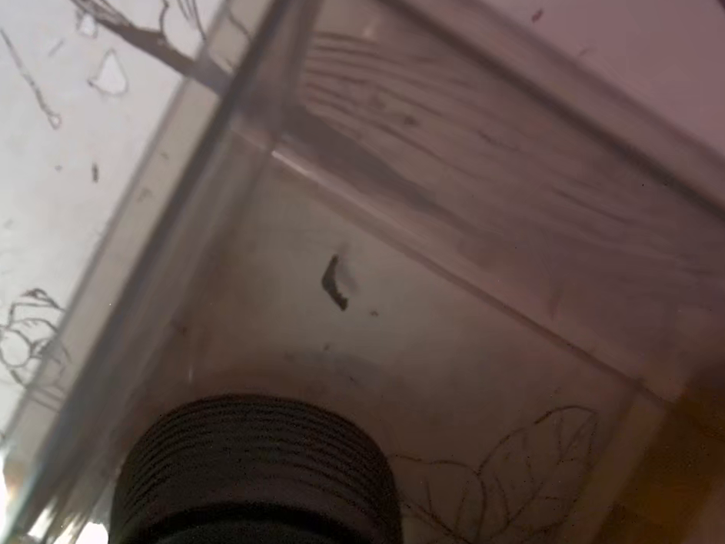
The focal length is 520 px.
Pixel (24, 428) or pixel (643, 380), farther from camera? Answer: Pixel (643, 380).
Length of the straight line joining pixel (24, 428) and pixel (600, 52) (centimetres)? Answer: 14.9 cm.
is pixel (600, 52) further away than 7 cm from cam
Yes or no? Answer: Yes.
